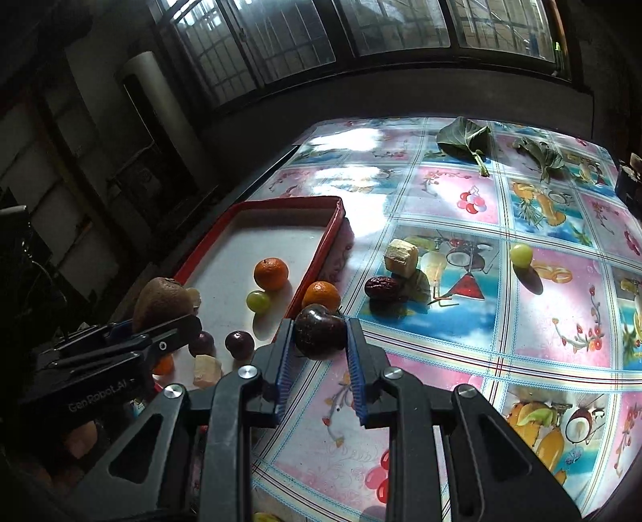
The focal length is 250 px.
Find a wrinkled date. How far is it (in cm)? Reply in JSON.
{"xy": [382, 288], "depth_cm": 20.4}
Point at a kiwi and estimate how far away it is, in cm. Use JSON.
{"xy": [163, 300], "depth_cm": 14.0}
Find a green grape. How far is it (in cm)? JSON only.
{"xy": [257, 300], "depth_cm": 23.4}
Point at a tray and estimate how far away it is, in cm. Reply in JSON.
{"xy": [297, 231], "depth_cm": 32.0}
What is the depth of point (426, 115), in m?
0.467
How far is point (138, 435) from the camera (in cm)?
4.1
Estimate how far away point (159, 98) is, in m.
1.194
